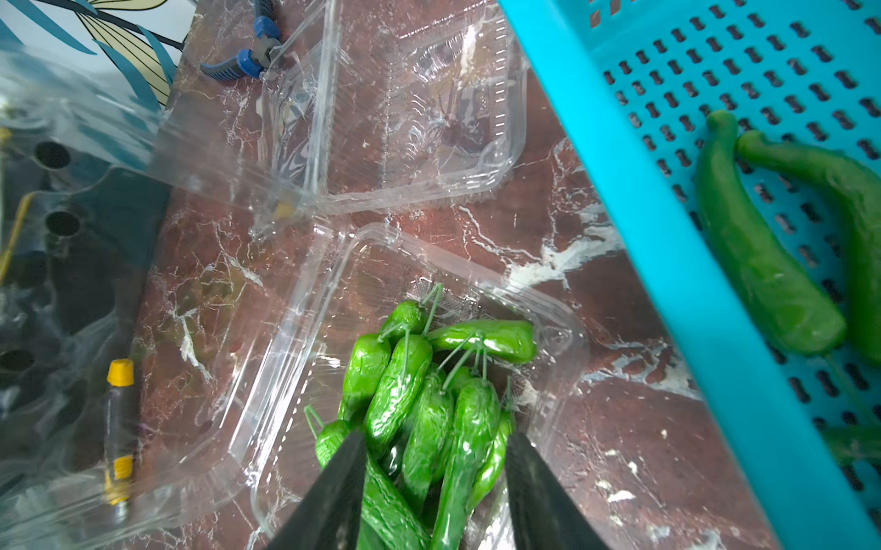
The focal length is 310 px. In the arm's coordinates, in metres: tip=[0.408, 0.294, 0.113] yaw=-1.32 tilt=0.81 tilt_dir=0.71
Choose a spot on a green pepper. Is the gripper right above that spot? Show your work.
Green pepper: pixel (794, 312)
Going straight down, the gripper lands at: (484, 415)
Gap right in the picture ≈ 0.117 m
Gap up in the picture ≈ 0.041 m
Picture right, in the arm's axes = (cos(yaw), sin(yaw)) = (cos(-1.32), sin(-1.32)) = (0.248, -0.969)
Picture up, in the arm's axes = (-sin(yaw), cos(yaw)) = (0.969, 0.248)
Move = gap right × picture right + gap up × picture up = 0.117 × (0.248, -0.969) + 0.041 × (0.969, 0.248) = (0.069, -0.103) m
Target = tip + move = (0.408, 0.294) + (0.069, -0.103) = (0.477, 0.191) m
Length of the move = √(0.069² + (-0.103)²) = 0.124 m
Lined up (within 0.02 m)? 0.124 ≥ 0.02, so no
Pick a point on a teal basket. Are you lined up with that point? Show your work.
Teal basket: pixel (638, 65)
Going straight down, the gripper lands at: (484, 415)
Gap right in the picture ≈ 0.087 m
Gap up in the picture ≈ 0.174 m
Picture right, in the arm's axes = (cos(yaw), sin(yaw)) = (cos(-1.32), sin(-1.32)) = (0.248, -0.969)
Picture up, in the arm's axes = (-sin(yaw), cos(yaw)) = (0.969, 0.248)
Move = gap right × picture right + gap up × picture up = 0.087 × (0.248, -0.969) + 0.174 × (0.969, 0.248) = (0.190, -0.041) m
Target = tip + move = (0.408, 0.294) + (0.190, -0.041) = (0.598, 0.253) m
Length of the move = √(0.190² + (-0.041)²) = 0.194 m
Lined up (within 0.02 m)? 0.194 ≥ 0.02, so no
